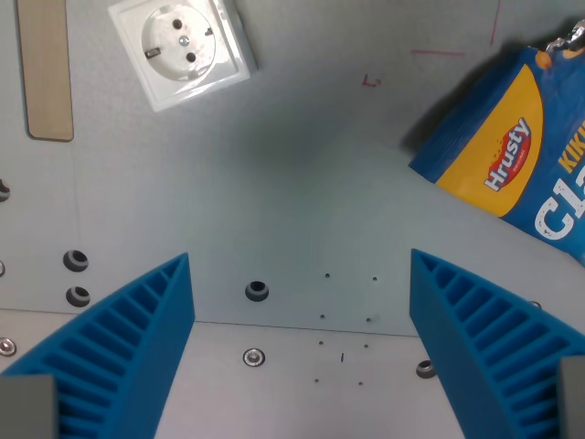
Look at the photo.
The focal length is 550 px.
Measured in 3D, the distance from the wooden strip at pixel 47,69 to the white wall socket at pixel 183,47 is 9.9cm.
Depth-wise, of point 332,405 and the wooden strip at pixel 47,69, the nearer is the wooden strip at pixel 47,69.
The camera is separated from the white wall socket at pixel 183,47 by 33.5cm.
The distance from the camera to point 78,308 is 44.4cm.
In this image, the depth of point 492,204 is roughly 37.7cm.
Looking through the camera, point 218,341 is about 45.8cm away.
